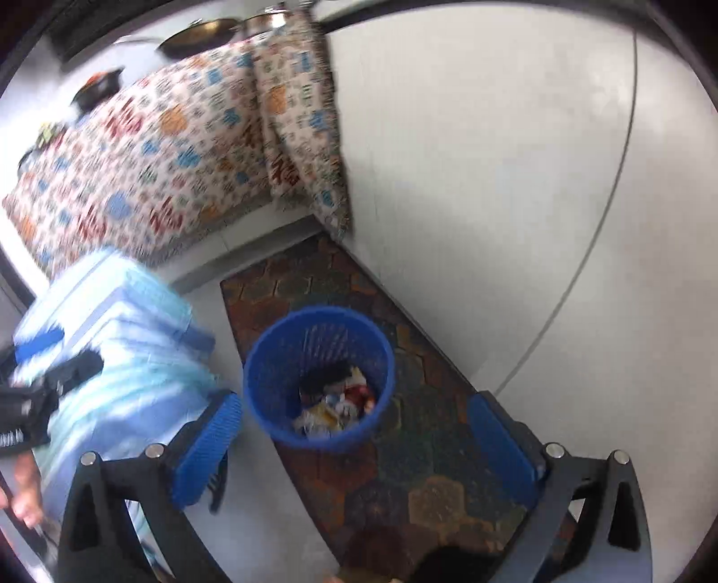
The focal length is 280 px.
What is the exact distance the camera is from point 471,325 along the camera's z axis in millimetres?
468

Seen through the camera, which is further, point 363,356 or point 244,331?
point 244,331

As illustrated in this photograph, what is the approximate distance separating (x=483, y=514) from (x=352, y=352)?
17.66 inches

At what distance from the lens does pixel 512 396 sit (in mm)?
419

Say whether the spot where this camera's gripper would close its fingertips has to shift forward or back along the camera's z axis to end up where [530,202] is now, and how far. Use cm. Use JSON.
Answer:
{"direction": "forward", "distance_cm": 12.7}

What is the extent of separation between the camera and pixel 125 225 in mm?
630

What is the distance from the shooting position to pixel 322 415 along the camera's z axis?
0.52 meters

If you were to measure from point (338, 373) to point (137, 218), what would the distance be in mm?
767

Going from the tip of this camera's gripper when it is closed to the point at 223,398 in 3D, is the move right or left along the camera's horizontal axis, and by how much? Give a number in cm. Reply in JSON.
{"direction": "left", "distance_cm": 5.5}

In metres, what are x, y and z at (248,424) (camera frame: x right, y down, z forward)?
(-0.257, 0.294, 0.593)

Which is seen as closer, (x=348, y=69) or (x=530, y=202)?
(x=530, y=202)

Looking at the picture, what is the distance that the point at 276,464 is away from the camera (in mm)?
529

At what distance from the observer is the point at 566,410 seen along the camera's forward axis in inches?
11.72

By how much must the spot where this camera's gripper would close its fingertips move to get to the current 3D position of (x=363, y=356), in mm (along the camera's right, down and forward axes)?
(14, 71, 424)

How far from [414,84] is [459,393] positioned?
60.9 cm

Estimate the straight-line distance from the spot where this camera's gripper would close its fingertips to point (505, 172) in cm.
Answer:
29.4

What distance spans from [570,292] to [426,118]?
31.4 cm

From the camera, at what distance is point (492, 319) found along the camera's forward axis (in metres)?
0.41

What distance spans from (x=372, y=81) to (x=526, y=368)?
1.833ft

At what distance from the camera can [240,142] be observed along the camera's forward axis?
0.71 metres

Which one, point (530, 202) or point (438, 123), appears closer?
point (530, 202)

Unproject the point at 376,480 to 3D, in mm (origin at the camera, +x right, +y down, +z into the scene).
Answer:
(42, 365, 487)

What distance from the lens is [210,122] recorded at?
0.61 meters

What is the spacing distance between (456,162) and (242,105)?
68.5 cm

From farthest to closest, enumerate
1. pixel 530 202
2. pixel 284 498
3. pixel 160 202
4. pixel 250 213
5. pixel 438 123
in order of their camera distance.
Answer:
1. pixel 250 213
2. pixel 160 202
3. pixel 284 498
4. pixel 438 123
5. pixel 530 202

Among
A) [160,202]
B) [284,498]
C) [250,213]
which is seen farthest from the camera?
[250,213]

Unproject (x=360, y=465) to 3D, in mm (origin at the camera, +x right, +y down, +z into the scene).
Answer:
(10, 340, 511)
